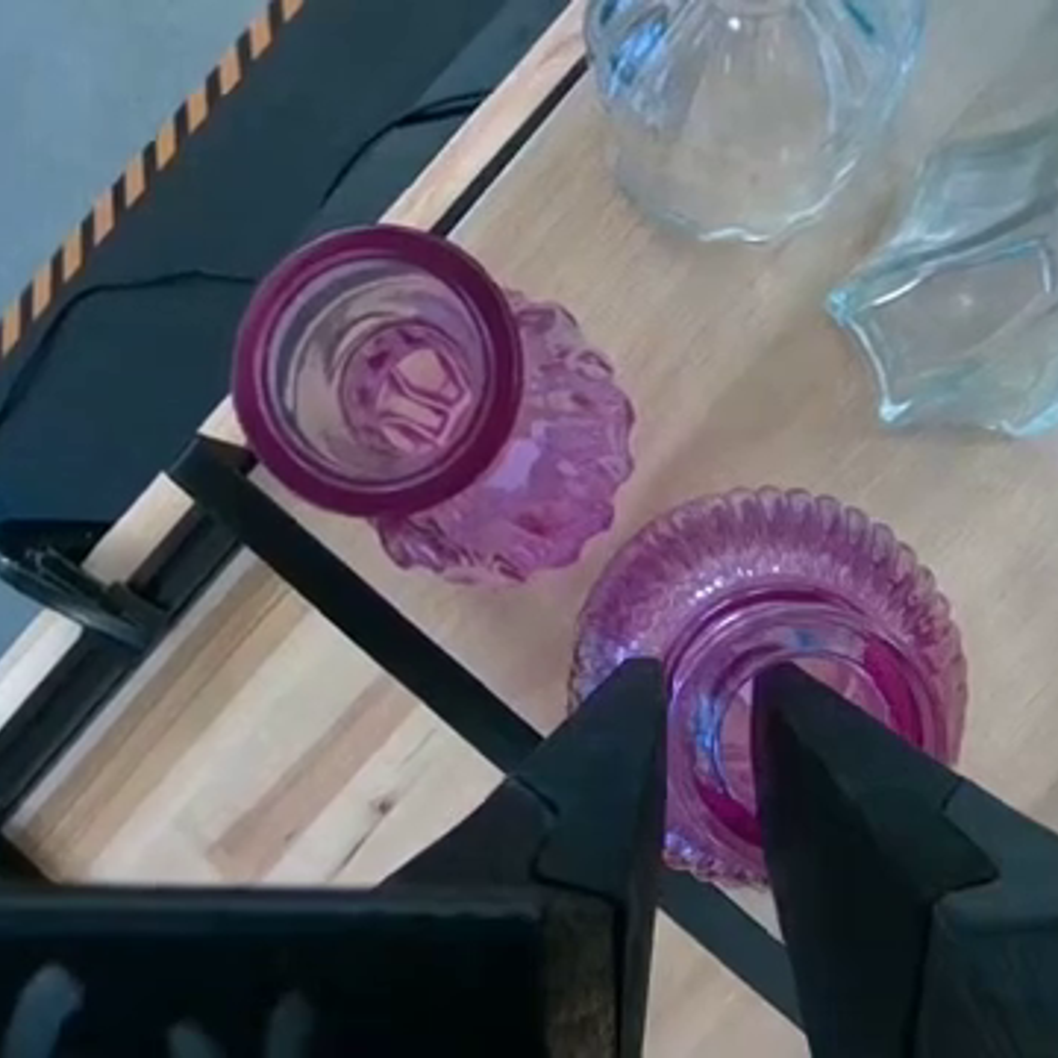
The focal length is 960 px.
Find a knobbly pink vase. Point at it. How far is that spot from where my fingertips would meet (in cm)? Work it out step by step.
Where the fingertips would meet: at (720, 703), depth ≈ 11.0 cm
Knobbly pink vase: at (433, 409), depth ≈ 12.0 cm
Ahead = object depth − fingertip depth = 12.0 − 11.0 = 1.0 cm
Right of the fingertips ≈ -3.5 cm
Down from the fingertips ≈ -3.5 cm
Straight-line distance = √(ahead² + right² + down²) = √(1.0² + (-3.5)² + (-3.5)²) = 5.0 cm
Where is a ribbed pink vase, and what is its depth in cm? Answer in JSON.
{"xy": [765, 577], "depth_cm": 11.7}
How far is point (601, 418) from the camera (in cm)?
17.6
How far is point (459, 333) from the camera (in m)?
0.120
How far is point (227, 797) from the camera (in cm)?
38.1
